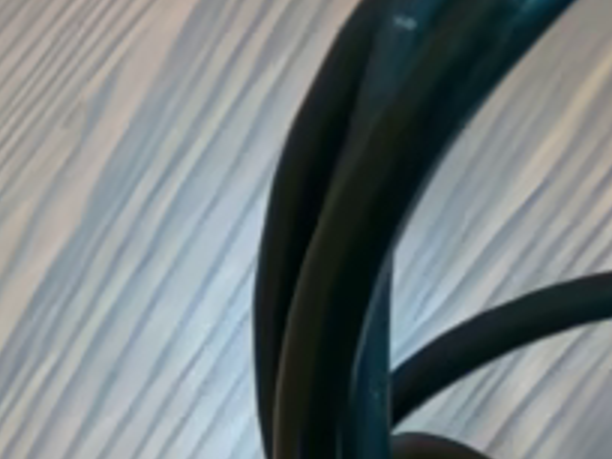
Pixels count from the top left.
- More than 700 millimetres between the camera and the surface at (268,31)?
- no
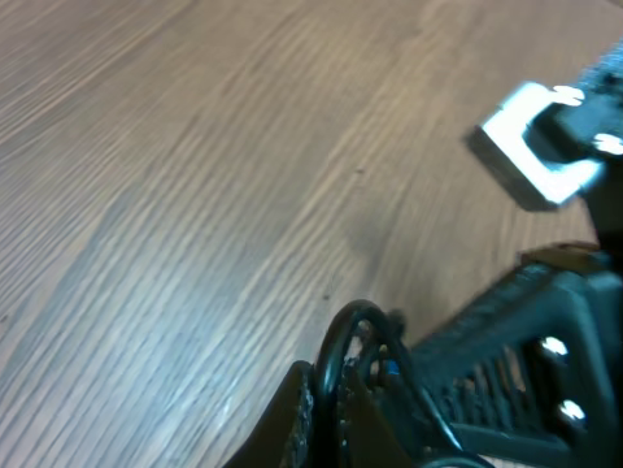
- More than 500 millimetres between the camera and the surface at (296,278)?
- no
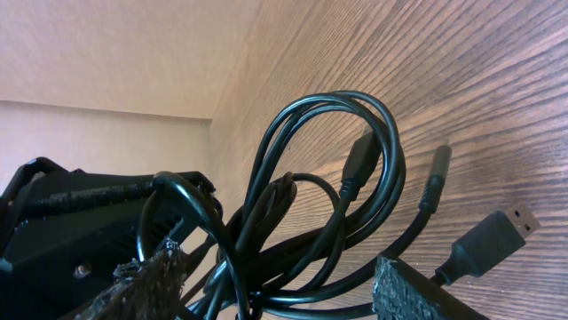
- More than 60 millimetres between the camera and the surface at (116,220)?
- yes
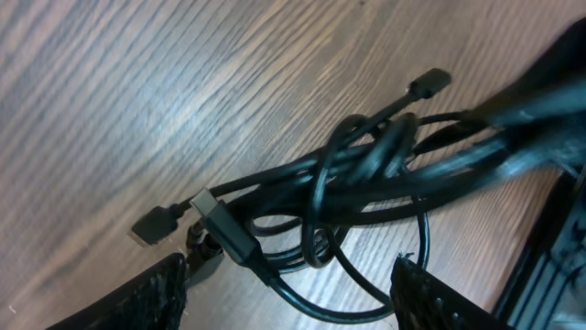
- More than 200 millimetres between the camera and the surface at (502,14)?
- yes
